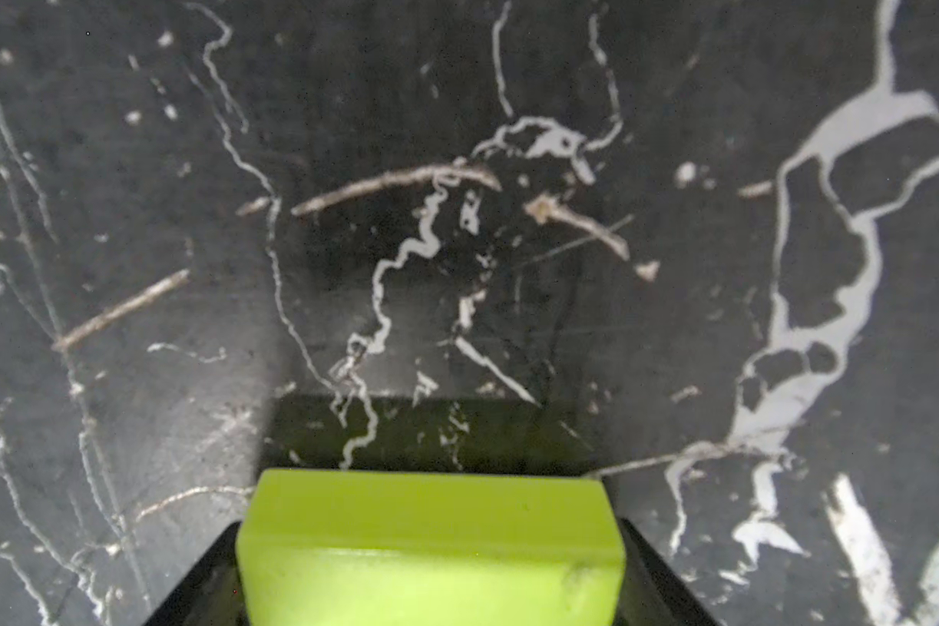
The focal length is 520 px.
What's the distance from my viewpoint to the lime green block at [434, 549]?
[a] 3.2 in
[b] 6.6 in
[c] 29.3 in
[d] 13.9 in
a

